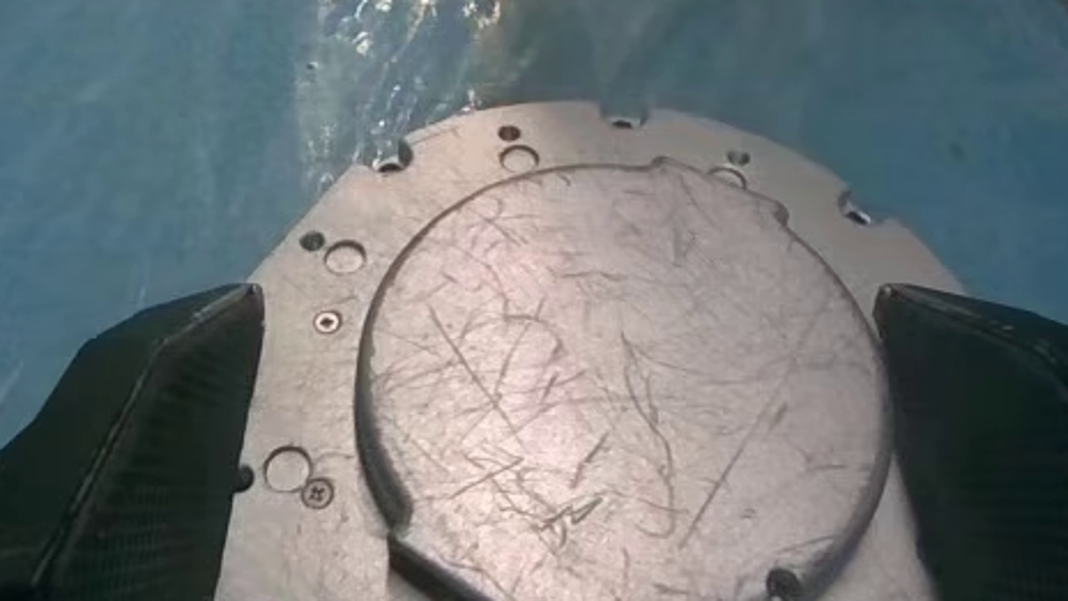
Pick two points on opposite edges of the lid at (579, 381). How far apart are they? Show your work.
True size ~ 5.6 cm
Endpoints: (397, 261), (849, 559)
Apparent size = sqrt((849 - 397)**2 + (559 - 261)**2) = 541 px
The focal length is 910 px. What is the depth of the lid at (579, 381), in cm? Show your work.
Distance from the camera = focal length * true size / apparent size = 910 * 5.6 / 541 = 9.4 cm
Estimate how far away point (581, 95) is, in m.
0.20
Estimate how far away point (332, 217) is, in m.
0.12
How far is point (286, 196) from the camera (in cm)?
17.3
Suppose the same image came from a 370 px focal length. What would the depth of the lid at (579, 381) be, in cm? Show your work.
Distance from the camera = focal length * true size / apparent size = 370 * 5.6 / 541 = 3.8 cm
